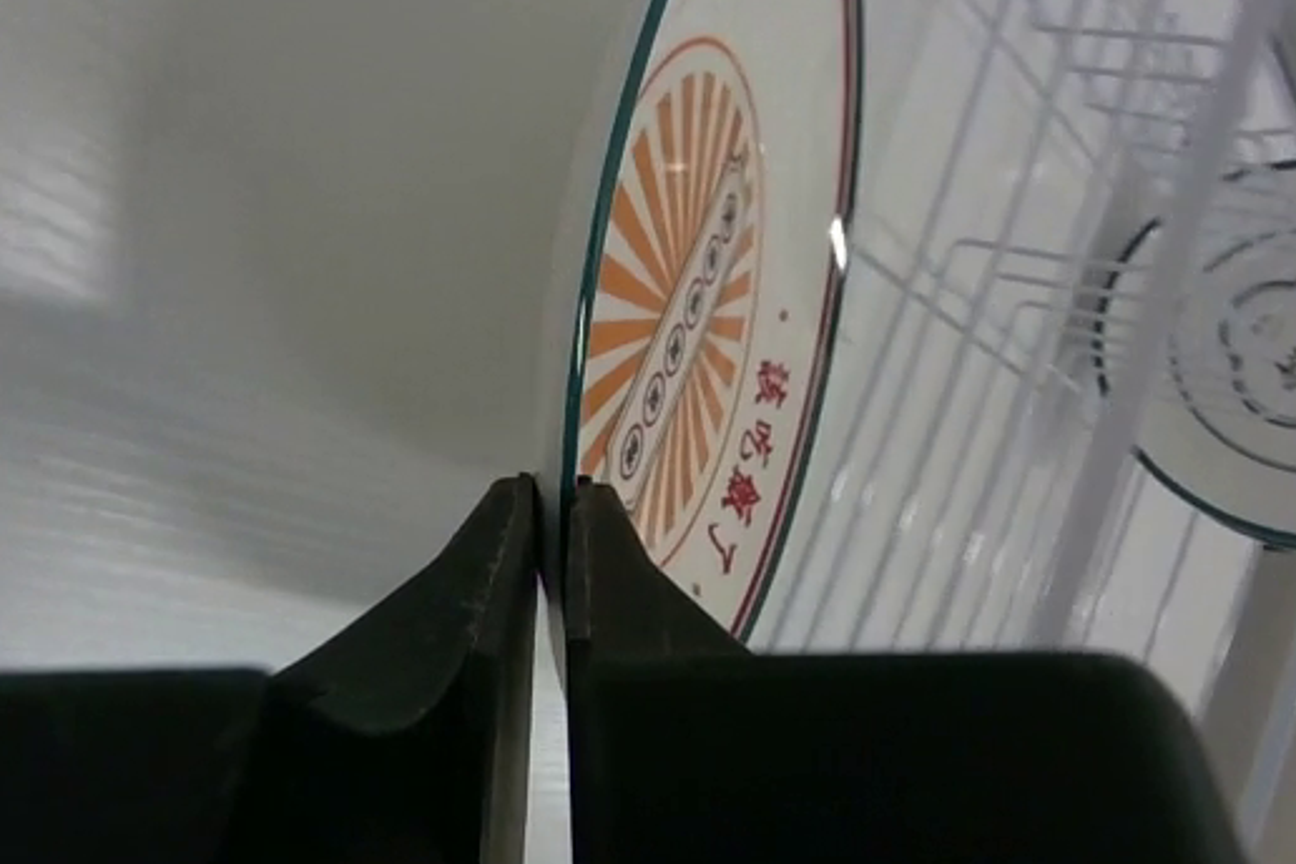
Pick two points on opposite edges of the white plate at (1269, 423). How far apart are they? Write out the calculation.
Real size ≈ 17.7 cm
Edges: (1265, 169), (1265, 538)
Apparent size = 538 − 169 = 369 px
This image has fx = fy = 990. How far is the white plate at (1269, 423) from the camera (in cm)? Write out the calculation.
Distance from the camera = focal length × real size / apparent size = 990 × 17.7 / 369 = 47.5 cm
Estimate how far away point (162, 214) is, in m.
0.20
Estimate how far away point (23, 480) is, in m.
0.19
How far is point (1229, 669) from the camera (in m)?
0.96
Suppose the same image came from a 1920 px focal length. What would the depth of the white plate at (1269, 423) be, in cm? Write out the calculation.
Distance from the camera = focal length × real size / apparent size = 1920 × 17.7 / 369 = 92.1 cm
